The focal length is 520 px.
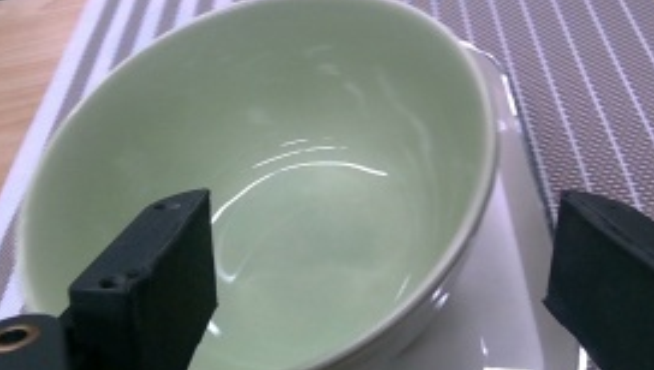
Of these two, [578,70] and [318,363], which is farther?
[578,70]

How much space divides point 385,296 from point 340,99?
6.7cm

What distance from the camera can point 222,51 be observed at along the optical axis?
17.4cm

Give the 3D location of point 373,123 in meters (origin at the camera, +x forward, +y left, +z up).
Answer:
(0.175, -0.016, 0.020)

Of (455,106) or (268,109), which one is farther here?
(268,109)

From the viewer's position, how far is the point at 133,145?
0.552 feet

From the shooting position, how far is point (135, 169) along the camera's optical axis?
0.555 ft

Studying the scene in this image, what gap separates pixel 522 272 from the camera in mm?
160

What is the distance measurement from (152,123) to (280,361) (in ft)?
0.283

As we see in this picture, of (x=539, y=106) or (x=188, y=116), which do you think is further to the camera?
(x=539, y=106)

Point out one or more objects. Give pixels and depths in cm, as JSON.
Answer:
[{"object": "striped mat", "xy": [611, 61], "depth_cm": 20.3}, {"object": "green bowl", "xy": [275, 145], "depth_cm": 19.0}, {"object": "white square plate", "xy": [515, 368], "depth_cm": 14.4}]

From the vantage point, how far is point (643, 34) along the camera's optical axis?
207 mm

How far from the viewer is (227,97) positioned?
18.1cm

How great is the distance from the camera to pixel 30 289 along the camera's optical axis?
0.105 meters

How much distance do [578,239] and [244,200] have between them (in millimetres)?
126

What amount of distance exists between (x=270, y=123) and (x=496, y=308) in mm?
98

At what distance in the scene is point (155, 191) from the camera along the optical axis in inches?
6.83

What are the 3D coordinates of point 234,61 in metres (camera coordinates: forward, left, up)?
(0.176, 0.031, 0.041)
